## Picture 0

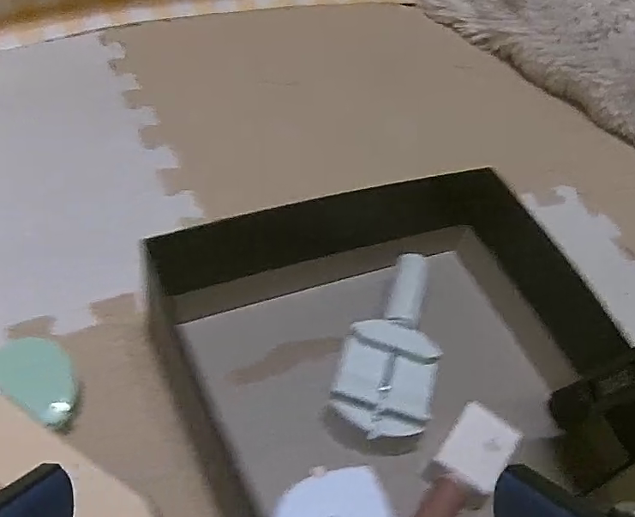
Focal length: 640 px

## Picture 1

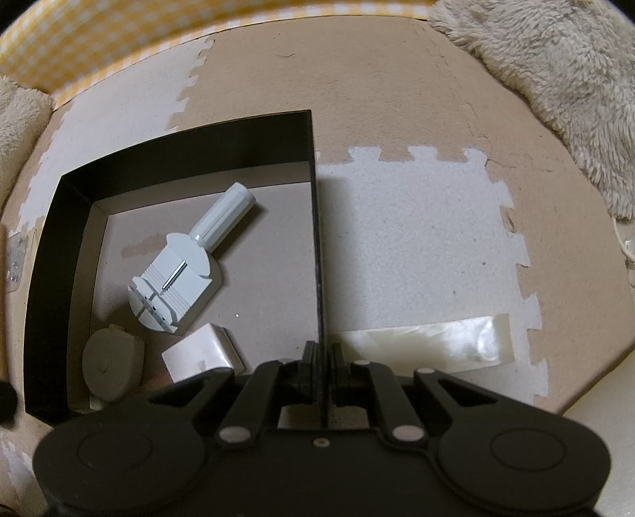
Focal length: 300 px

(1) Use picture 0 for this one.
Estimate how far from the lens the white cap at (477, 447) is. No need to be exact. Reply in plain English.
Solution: The white cap at (477, 447) lies at roughly 279 mm from the camera.
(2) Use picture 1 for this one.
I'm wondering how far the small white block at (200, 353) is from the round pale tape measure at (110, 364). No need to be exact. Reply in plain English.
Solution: The round pale tape measure at (110, 364) and the small white block at (200, 353) sit about 76 mm from each other.
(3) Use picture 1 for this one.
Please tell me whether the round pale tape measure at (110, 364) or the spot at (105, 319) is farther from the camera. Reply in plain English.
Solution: Comparing the round pale tape measure at (110, 364) with the spot at (105, 319), the object at greater depth is the spot at (105, 319).
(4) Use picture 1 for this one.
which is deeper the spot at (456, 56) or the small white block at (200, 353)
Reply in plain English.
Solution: Checking the spot at (456, 56) against the small white block at (200, 353), the farther from the camera turns out to be the spot at (456, 56).
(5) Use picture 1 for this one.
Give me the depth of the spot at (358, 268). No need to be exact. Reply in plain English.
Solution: Along the camera's viewing axis, the spot at (358, 268) is 185 mm out.
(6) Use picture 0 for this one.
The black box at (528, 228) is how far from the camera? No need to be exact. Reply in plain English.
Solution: Seen from the camera, the black box at (528, 228) lies at a depth of 328 mm.
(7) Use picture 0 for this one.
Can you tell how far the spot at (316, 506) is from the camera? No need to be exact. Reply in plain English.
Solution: The image puts the spot at (316, 506) at a depth of 253 mm.
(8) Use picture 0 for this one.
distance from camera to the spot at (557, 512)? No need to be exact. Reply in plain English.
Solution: The estimated depth of the spot at (557, 512) from the camera is 103 mm.
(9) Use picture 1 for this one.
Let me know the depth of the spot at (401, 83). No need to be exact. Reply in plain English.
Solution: The camera sees the spot at (401, 83) at a depth of 238 mm.
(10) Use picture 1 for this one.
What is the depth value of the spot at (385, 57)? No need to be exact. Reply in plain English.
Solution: Looking through the camera, the spot at (385, 57) is about 254 mm away.
